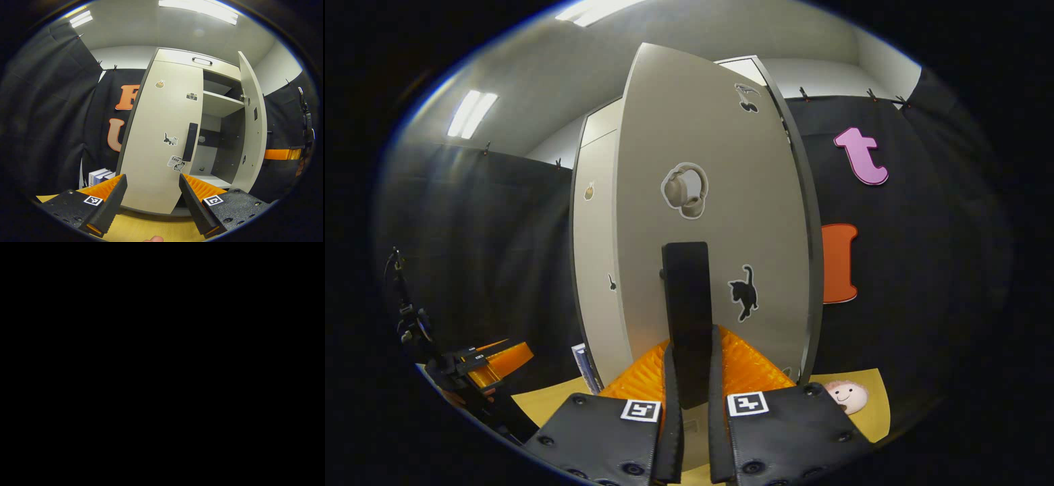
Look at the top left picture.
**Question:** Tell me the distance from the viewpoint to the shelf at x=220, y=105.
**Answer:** 52 cm from the camera.

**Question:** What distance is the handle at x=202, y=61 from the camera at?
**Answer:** 49 cm.

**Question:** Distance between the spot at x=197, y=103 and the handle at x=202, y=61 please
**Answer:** Around 32 cm.

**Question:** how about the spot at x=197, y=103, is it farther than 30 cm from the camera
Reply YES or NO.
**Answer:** YES

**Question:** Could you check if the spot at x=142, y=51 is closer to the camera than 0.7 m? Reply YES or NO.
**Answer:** NO

